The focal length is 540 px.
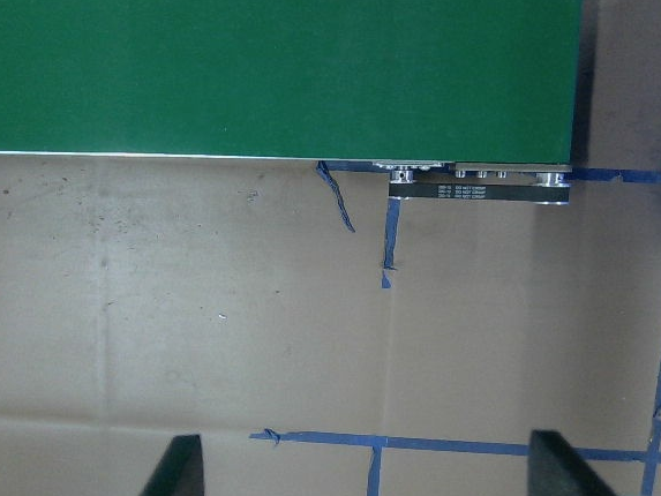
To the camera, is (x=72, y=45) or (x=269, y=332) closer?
(x=72, y=45)

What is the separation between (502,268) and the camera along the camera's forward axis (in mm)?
449

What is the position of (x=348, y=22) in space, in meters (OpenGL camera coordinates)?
(0.012, 0.152, -0.362)

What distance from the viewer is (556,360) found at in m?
0.457

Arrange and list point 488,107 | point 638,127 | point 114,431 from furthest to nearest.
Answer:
point 114,431 > point 638,127 > point 488,107

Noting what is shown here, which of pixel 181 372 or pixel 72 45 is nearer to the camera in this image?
pixel 72 45

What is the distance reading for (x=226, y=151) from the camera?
37.3 centimetres

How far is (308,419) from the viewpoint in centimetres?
47.3

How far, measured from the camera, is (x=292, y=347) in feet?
1.525

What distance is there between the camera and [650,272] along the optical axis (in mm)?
445

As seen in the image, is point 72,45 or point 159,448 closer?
point 72,45

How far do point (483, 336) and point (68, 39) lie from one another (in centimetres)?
39.2

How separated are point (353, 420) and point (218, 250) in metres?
0.189

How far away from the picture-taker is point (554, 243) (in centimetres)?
44.4

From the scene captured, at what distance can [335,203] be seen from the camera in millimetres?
446

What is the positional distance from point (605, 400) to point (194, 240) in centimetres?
37.7

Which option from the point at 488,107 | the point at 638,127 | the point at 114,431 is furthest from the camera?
the point at 114,431

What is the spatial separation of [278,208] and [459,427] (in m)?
0.247

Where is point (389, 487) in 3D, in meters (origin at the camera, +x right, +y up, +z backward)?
(0.052, -0.214, -0.478)

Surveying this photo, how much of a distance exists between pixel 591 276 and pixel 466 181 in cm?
15.2

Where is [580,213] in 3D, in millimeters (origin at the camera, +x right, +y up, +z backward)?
(204, 28, -440)

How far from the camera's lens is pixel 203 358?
1.539ft

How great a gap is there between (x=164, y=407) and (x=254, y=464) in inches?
3.75
